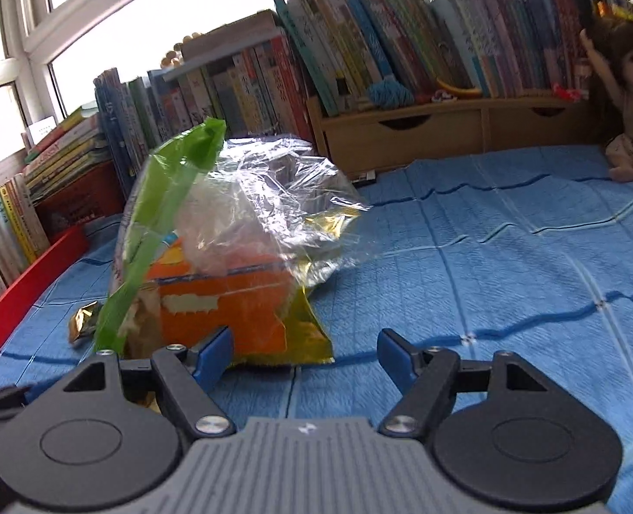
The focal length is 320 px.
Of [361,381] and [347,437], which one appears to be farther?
[361,381]

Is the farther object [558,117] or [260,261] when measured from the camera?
[558,117]

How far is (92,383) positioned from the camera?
0.07m

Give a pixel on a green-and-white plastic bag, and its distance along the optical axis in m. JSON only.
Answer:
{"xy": [160, 220], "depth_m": 0.169}

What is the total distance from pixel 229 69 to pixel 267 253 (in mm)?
408

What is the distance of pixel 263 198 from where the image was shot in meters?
0.17

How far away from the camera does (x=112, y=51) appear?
558mm

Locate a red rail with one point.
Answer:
[21, 290]

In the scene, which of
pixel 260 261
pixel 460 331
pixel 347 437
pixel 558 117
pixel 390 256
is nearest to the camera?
pixel 347 437

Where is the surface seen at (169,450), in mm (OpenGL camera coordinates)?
(-26, -34, -46)

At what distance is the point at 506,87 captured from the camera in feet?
1.24

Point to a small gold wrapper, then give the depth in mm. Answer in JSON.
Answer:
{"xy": [84, 322], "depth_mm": 262}

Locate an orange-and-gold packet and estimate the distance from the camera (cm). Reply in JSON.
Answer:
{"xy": [225, 307], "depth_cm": 17.0}

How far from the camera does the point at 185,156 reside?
0.18 meters

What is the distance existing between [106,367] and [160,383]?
0.052 feet

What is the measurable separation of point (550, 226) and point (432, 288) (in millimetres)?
142

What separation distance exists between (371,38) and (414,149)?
189 mm

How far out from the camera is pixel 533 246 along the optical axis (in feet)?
0.74

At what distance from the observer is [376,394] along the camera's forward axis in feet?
0.55

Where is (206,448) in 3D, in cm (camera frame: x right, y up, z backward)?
(-1.9, -3.4, -4.8)

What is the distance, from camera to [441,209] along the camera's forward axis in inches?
12.49
